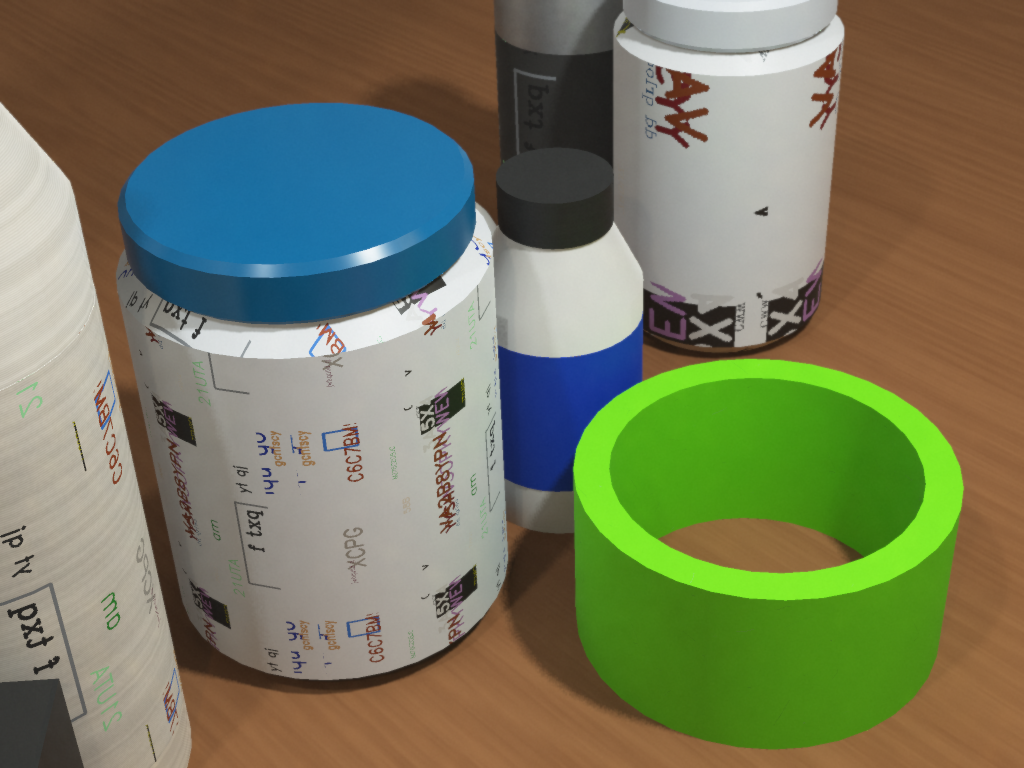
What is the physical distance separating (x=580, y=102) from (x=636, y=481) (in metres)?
0.16

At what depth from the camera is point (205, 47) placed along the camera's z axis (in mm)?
731

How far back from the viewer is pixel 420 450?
0.37 meters

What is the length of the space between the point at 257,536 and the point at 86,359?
0.08 metres

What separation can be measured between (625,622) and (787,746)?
4.8cm

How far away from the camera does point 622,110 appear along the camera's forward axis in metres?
0.49

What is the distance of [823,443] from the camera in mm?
428

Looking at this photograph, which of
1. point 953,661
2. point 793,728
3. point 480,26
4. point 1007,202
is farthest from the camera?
point 480,26

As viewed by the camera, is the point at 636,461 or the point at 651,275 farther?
the point at 651,275

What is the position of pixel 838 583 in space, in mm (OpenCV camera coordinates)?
(72, 44, 357)

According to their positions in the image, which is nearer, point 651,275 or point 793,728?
point 793,728

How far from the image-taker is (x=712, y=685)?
37.3 cm

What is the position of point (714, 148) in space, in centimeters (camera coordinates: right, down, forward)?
(5.9, -6.9, 46.9)

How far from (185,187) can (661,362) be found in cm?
19.7

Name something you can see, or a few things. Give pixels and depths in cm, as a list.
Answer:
- bottle (559, 322): 40.8 cm

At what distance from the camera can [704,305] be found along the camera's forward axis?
0.50 m

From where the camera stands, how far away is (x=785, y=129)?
468mm

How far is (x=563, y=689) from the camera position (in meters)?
0.40
